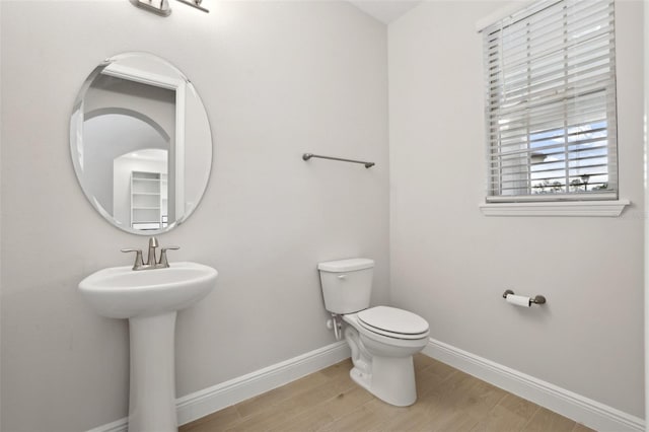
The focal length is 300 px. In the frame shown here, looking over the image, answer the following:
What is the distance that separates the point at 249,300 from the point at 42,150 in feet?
3.74

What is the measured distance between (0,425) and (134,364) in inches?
18.8

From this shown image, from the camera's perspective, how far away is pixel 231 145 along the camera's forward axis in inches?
64.9

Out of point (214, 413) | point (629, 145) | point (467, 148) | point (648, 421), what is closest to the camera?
point (648, 421)

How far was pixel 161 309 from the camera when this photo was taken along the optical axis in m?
1.14

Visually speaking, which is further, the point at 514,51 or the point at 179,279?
the point at 514,51

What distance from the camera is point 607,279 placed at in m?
1.40

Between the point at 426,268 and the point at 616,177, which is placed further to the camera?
the point at 426,268

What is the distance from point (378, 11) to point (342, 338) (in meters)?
2.40

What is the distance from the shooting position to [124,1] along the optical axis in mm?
1355

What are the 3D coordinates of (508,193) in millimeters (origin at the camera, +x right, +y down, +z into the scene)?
(1095, -136, 1801)

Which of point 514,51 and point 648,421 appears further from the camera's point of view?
point 514,51

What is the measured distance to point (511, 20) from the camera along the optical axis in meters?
1.72

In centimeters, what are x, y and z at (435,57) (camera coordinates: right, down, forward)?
(77, -110, 209)

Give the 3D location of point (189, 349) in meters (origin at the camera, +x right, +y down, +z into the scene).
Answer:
(-0.68, 0.67, 1.52)

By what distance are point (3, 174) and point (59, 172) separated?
0.16 m

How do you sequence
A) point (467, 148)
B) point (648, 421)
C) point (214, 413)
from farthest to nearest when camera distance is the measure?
point (467, 148) > point (214, 413) > point (648, 421)

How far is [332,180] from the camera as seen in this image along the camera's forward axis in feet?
6.81

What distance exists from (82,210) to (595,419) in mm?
2489

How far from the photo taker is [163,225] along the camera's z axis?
4.75ft

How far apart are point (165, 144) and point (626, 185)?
6.99ft

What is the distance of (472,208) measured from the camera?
6.24ft

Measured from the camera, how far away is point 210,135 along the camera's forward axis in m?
1.57
